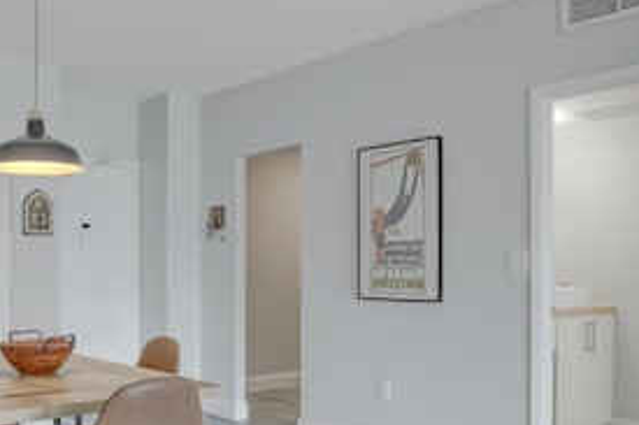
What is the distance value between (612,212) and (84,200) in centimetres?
393

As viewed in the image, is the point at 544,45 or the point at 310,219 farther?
the point at 310,219

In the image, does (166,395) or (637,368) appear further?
(637,368)

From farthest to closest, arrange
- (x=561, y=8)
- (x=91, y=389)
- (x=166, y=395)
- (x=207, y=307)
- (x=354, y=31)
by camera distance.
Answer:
(x=207, y=307), (x=354, y=31), (x=561, y=8), (x=91, y=389), (x=166, y=395)

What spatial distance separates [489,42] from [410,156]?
743 mm

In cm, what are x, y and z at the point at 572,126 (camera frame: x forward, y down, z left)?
(566, -61, -185)

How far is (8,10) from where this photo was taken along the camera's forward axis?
3.95 metres

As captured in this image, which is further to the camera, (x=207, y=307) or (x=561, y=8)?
(x=207, y=307)

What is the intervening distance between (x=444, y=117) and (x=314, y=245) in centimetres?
128

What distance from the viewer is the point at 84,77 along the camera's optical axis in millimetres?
5311

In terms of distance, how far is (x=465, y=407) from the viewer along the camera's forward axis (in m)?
3.99

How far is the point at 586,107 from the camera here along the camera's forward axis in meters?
5.16

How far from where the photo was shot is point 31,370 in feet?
8.71

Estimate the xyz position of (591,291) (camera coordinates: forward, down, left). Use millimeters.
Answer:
(5494, 595, -1969)

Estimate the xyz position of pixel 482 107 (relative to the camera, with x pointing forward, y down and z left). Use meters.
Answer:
(4.06, -0.54, -0.86)

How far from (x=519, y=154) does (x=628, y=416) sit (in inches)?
94.6

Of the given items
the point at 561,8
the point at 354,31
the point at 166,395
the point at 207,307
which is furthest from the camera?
the point at 207,307

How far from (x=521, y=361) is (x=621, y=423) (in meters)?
1.89

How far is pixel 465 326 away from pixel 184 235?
103 inches

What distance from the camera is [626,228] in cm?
538

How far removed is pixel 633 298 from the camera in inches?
208

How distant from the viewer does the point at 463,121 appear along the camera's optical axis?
13.6ft

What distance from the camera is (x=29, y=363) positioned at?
8.65 ft
